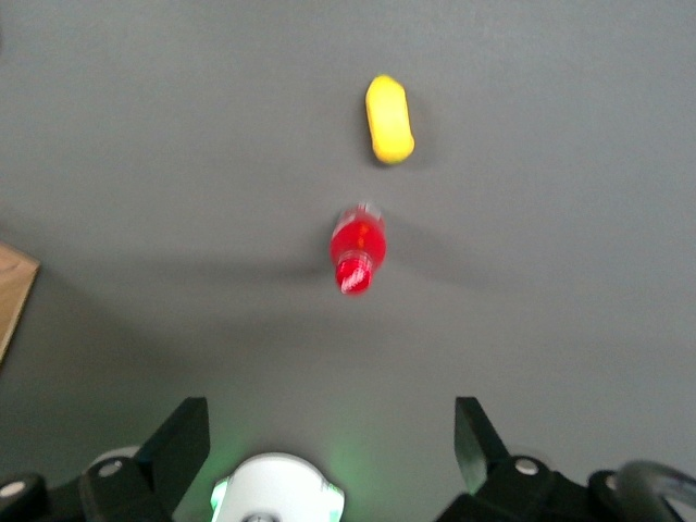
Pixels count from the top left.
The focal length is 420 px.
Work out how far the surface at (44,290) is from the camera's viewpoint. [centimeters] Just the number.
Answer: 50.8
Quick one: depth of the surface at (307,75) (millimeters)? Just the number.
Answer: 430
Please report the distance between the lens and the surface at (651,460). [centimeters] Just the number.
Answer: 57.1
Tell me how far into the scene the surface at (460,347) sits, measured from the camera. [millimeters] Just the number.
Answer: 522
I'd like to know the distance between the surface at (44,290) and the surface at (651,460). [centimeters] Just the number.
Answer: 82.7
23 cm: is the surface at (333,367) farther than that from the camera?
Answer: yes
